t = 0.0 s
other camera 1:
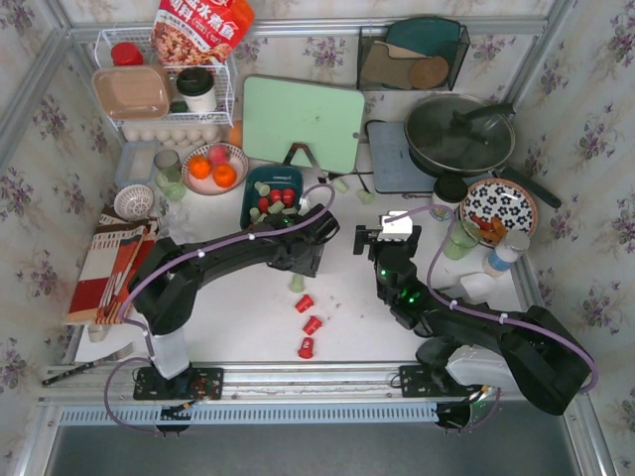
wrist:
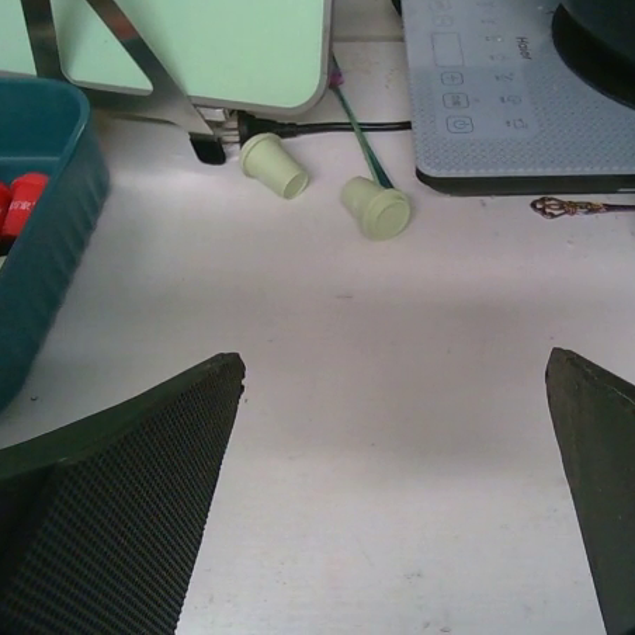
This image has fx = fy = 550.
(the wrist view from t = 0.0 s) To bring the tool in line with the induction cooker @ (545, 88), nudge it right.
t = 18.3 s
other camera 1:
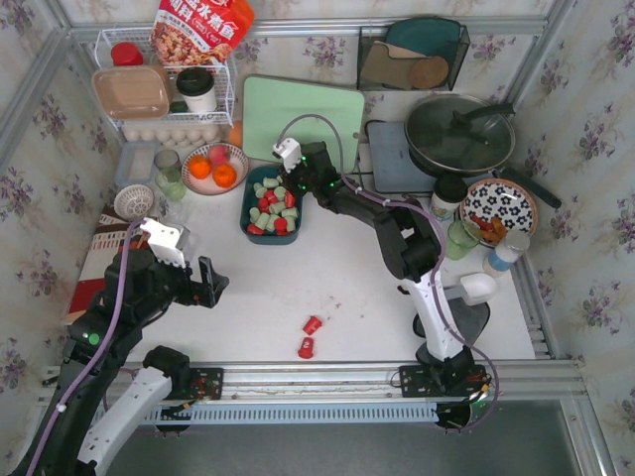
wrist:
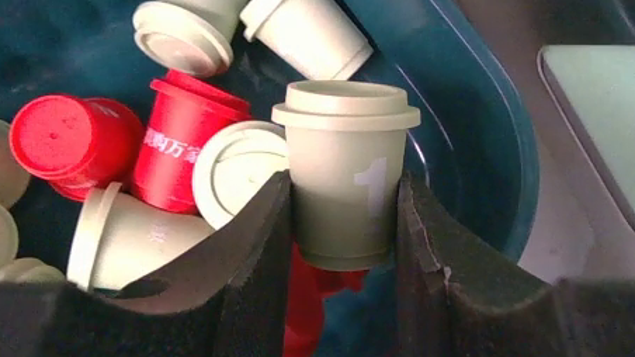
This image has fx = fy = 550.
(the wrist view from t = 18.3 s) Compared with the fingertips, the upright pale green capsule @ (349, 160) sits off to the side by 0.6cm right.
